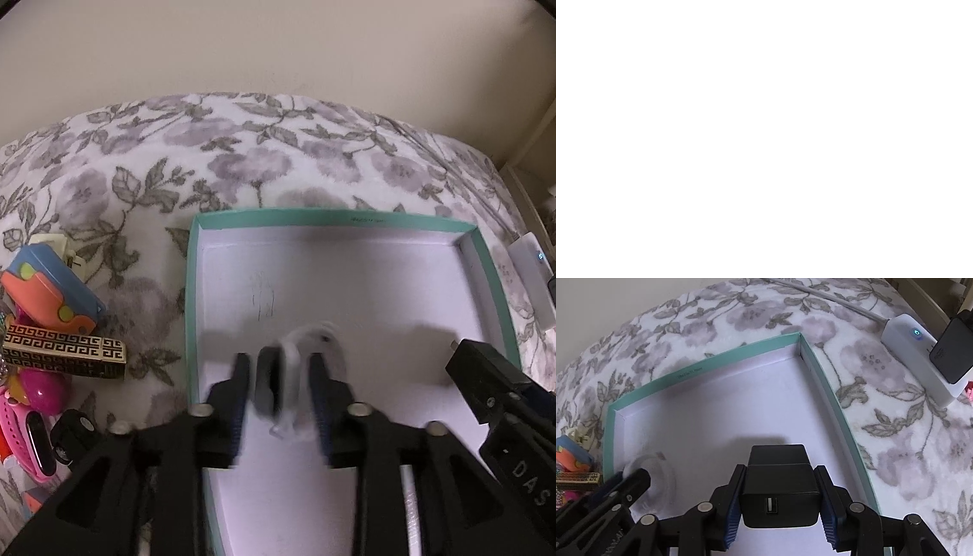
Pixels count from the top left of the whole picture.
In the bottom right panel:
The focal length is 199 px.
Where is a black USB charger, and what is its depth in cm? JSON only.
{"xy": [780, 497], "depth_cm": 9.1}
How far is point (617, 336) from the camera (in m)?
0.27
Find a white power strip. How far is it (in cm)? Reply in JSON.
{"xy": [923, 358], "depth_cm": 16.2}
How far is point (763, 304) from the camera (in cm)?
24.4
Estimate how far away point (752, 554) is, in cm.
13.1
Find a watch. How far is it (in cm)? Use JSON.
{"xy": [661, 471], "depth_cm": 15.7}
